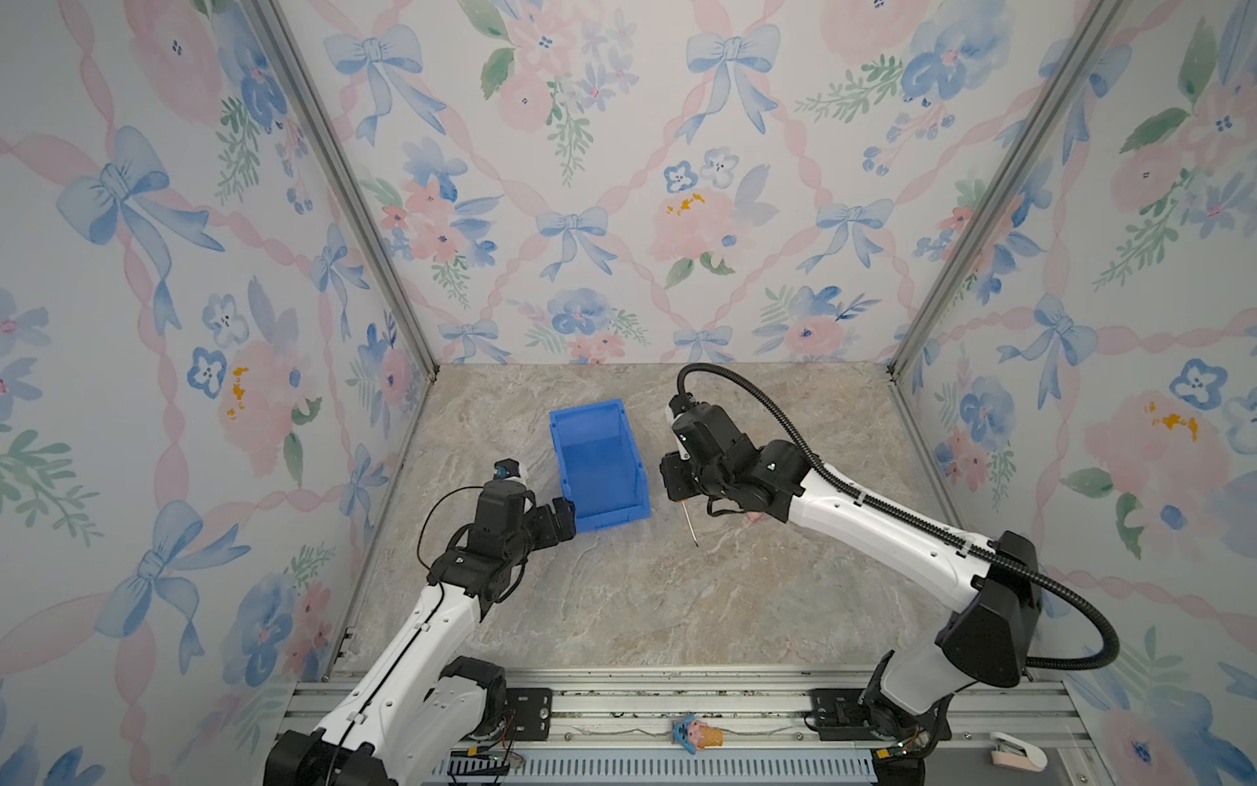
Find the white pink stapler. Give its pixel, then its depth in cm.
(1007, 750), 71.1 cm
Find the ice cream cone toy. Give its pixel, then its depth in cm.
(694, 735), 71.0 cm
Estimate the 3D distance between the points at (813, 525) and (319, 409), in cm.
80.3
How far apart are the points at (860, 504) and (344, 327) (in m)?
0.916
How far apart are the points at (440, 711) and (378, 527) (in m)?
0.539
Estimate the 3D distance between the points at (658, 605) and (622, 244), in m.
0.708
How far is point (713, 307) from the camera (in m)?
1.126
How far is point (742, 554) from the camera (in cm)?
92.7
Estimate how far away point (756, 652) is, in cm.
81.8
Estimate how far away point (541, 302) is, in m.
1.118
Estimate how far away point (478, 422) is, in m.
1.122
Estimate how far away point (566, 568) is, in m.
0.908
